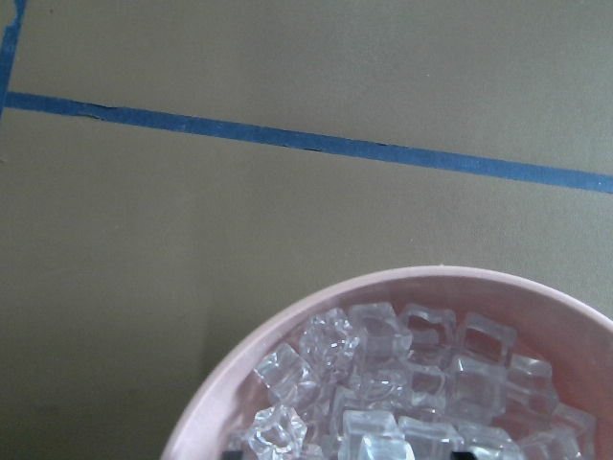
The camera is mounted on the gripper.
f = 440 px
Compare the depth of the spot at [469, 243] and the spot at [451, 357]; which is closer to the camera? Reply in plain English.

the spot at [451, 357]

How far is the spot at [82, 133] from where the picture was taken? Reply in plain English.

Depth: 261 millimetres.

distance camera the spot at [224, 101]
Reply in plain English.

Its depth is about 261 millimetres.

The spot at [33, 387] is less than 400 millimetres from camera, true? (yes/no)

yes

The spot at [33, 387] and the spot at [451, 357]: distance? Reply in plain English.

Just about 227 millimetres.

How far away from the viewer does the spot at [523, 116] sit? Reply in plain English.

I'd estimate 256 millimetres.

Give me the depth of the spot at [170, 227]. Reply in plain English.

Roughly 255 millimetres from the viewpoint.

